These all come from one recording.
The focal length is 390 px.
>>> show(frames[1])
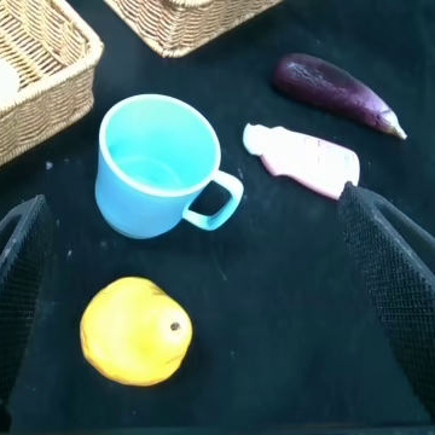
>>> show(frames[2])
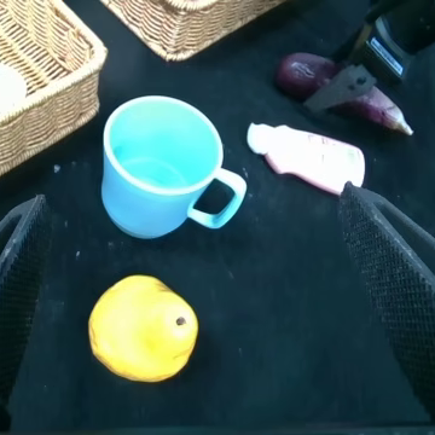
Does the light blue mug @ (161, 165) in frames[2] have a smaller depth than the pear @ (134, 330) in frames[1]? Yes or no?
No

